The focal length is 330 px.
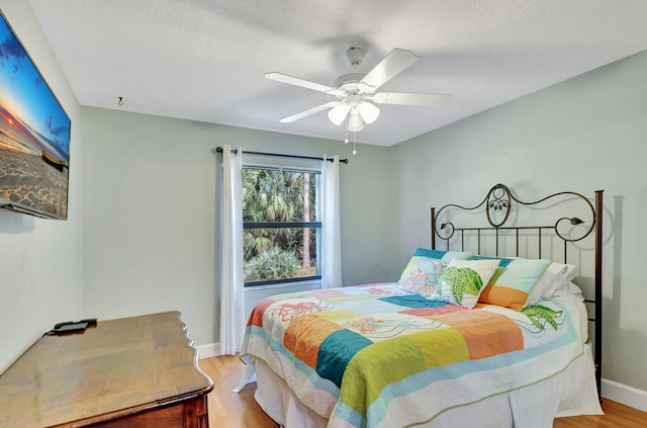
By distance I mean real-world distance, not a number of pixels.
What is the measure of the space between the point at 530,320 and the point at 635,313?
31.7 inches

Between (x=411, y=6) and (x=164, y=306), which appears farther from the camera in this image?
(x=164, y=306)

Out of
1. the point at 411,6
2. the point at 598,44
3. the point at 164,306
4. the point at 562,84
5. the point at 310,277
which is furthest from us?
the point at 310,277

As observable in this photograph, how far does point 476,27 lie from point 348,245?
2.75 meters

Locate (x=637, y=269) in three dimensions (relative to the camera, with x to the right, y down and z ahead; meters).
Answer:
(2.08, 0.37, 2.18)

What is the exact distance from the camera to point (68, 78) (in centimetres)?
236

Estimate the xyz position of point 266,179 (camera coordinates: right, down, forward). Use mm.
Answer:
(-652, -392, 3742)

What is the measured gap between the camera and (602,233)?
91.3 inches

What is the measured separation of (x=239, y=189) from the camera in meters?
3.39

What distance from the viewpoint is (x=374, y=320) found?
1981 millimetres

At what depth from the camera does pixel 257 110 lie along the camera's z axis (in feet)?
10.1

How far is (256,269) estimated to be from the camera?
3.68 m

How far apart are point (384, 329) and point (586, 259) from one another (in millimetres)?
1750

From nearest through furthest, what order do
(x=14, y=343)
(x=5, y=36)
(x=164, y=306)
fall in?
1. (x=5, y=36)
2. (x=14, y=343)
3. (x=164, y=306)

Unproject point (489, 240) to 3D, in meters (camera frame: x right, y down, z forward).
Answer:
(1.59, 0.25, 3.14)

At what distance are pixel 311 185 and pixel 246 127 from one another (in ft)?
3.32

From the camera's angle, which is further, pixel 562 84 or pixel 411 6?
pixel 562 84

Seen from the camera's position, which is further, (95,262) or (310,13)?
(95,262)

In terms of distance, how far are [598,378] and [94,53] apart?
156 inches

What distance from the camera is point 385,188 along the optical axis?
4426 millimetres

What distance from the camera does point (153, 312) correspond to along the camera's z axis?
3.07m

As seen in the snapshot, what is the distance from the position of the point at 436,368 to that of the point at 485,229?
6.41ft

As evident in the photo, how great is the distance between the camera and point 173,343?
151cm
